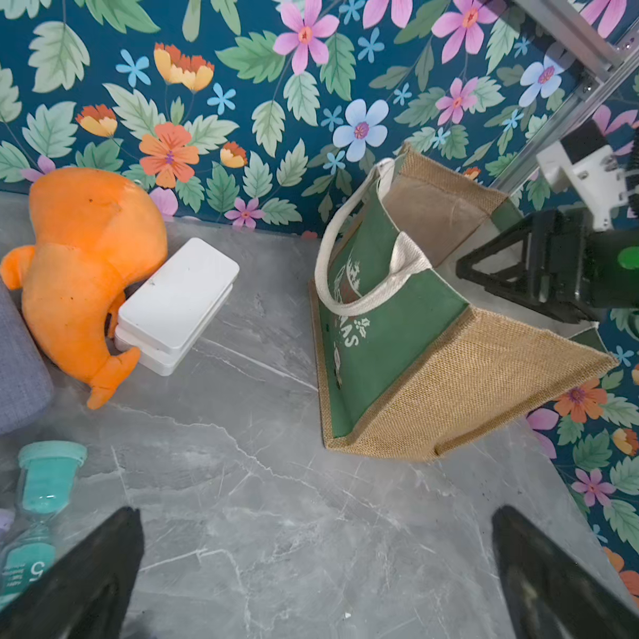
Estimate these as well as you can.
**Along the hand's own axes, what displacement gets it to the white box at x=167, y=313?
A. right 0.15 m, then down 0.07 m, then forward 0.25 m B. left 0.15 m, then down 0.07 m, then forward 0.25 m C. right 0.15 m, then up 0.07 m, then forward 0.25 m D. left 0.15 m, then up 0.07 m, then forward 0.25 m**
B

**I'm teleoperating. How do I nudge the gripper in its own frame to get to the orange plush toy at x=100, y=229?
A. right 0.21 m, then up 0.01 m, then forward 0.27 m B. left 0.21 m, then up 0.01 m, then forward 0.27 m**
B

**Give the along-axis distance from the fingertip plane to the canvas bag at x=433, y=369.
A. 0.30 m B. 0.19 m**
B

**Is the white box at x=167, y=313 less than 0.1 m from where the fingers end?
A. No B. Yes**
A

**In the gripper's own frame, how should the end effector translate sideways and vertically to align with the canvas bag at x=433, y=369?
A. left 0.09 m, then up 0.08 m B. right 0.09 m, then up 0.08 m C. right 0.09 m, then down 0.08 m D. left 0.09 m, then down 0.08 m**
C

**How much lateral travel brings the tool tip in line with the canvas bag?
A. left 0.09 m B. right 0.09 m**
B

